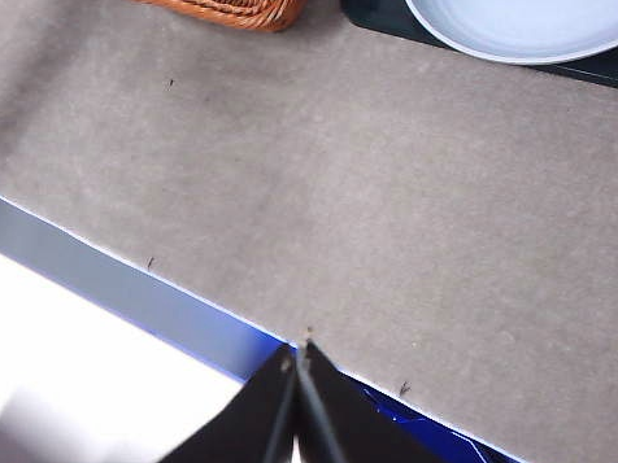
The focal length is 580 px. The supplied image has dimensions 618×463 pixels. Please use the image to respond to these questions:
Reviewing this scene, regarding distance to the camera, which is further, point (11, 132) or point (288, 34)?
point (11, 132)

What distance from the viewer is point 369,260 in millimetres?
393

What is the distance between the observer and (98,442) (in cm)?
43.0

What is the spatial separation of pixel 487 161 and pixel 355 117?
0.101 m

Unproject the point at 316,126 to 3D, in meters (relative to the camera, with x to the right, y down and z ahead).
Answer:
(0.005, -0.078, 0.438)

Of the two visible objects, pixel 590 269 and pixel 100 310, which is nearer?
pixel 590 269

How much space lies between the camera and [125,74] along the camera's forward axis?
52.5 centimetres

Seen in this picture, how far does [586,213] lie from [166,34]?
0.371 meters

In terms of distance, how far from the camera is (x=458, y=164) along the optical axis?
38.9cm

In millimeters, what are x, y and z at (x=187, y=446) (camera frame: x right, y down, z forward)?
(-18, 31, 84)

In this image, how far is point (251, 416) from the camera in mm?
93

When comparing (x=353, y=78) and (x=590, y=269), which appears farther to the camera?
(x=353, y=78)

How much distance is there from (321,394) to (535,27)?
1.174 feet

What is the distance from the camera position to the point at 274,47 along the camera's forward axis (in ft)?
1.547

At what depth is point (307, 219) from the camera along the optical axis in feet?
1.374

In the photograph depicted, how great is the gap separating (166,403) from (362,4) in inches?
13.01

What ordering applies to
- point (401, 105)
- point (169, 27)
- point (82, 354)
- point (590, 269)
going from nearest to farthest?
point (590, 269)
point (401, 105)
point (82, 354)
point (169, 27)

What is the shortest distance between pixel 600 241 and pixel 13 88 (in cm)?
53.4

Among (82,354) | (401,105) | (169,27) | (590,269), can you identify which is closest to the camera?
(590,269)

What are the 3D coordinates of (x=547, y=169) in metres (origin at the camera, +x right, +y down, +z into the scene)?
(0.147, -0.038, 0.367)

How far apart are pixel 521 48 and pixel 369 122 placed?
4.26 inches

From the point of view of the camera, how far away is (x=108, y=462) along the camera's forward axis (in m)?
0.424

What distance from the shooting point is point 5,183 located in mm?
542
